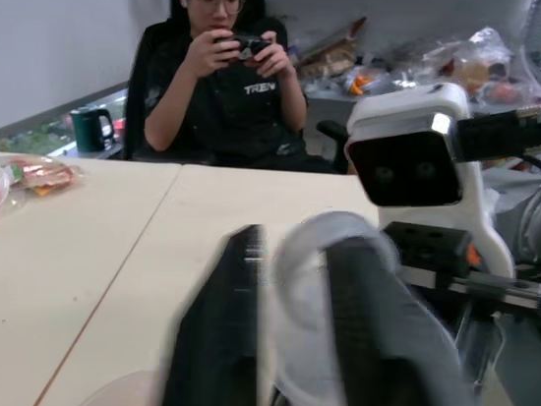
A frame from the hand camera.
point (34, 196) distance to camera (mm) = 565
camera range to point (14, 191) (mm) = 543
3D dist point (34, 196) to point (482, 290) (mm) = 603
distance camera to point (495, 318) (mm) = 153
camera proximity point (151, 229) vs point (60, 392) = point (60, 392)
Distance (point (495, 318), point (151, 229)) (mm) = 441
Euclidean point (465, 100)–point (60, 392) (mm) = 343
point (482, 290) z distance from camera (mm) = 145
